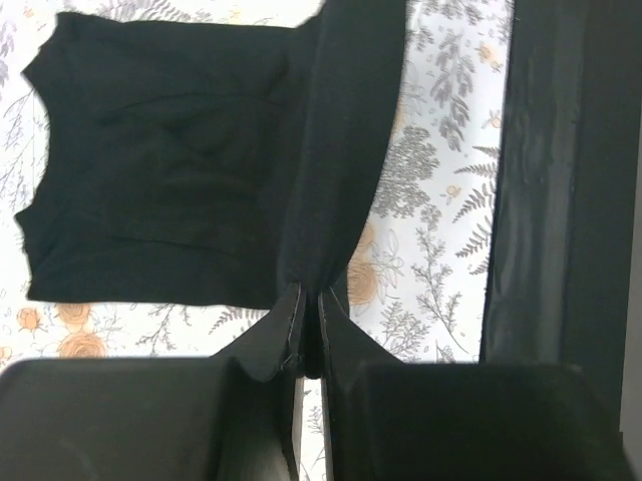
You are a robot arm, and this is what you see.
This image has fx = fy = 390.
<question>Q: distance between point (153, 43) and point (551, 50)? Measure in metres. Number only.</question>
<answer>0.352</answer>
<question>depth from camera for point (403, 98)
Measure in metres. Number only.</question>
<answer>0.344</answer>
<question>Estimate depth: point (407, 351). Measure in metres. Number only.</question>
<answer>0.333</answer>
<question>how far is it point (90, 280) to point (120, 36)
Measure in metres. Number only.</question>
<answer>0.213</answer>
